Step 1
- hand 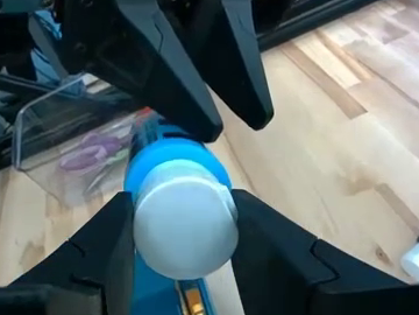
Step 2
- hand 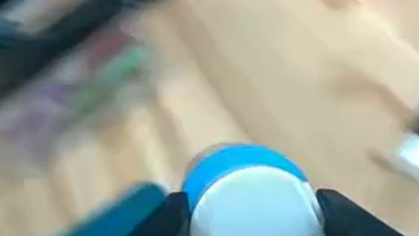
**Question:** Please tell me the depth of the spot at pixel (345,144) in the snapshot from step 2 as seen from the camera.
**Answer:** 411 millimeters

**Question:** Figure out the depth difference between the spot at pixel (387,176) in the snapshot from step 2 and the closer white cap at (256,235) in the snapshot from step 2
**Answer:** 287 millimeters

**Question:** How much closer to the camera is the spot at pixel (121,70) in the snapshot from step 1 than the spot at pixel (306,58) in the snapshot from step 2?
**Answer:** 333 millimeters

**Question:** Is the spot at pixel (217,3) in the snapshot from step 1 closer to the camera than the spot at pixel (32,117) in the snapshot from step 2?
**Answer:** yep

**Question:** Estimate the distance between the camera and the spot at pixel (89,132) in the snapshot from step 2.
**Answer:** 546 millimeters

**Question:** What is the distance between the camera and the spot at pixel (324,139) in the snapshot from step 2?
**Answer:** 421 millimeters

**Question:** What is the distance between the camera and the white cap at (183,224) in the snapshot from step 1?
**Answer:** 92 millimeters

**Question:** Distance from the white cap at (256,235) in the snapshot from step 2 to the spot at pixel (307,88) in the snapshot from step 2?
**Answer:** 381 millimeters

